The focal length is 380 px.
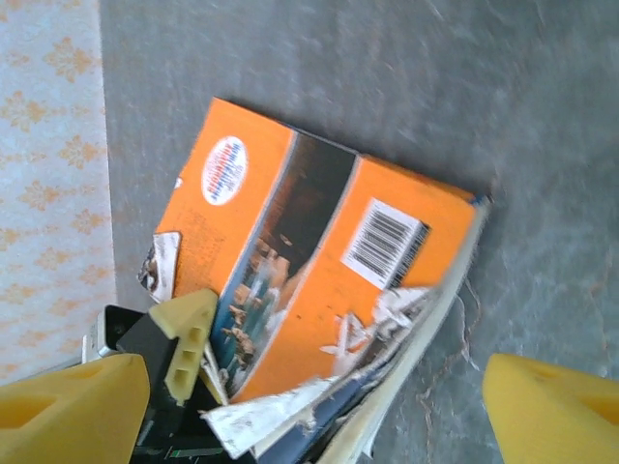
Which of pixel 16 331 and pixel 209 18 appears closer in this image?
pixel 209 18

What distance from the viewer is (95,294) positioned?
2.607ft

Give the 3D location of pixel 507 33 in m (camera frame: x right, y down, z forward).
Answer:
(0.071, -0.072, 0.137)

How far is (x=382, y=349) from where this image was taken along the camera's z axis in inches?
6.21

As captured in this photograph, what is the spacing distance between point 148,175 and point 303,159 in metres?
0.325

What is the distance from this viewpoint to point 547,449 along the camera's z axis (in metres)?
0.069

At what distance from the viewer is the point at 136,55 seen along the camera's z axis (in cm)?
40.6

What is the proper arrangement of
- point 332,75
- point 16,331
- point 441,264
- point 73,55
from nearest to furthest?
1. point 441,264
2. point 332,75
3. point 73,55
4. point 16,331

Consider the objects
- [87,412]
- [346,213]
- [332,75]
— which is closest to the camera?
[87,412]

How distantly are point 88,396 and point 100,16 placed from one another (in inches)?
21.47

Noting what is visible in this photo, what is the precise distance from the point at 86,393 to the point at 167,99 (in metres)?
0.356

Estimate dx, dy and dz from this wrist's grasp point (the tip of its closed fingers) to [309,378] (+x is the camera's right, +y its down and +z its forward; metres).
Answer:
(-0.003, 0.036, 0.086)

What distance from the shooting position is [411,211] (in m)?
0.160

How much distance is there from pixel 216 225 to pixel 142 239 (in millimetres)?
346

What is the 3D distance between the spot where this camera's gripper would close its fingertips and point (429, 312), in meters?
0.078

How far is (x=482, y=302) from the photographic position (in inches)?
6.69

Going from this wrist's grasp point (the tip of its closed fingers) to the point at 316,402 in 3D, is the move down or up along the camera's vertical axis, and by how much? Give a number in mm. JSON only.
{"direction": "down", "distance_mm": 41}

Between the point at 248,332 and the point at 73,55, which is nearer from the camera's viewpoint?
the point at 248,332

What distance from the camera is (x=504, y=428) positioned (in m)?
0.084

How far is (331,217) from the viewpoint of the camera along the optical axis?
0.625 ft

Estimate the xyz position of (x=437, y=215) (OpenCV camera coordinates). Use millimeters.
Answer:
(50, -6, 152)

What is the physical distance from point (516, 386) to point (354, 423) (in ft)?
0.323

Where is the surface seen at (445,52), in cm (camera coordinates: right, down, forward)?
(5.5, -7.3, 15.6)

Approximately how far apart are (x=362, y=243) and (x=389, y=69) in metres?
0.083

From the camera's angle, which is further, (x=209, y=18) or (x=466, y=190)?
(x=209, y=18)

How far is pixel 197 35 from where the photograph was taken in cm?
30.1

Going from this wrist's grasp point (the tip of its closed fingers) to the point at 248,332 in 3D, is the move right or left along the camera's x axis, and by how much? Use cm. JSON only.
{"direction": "left", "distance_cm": 3.7}
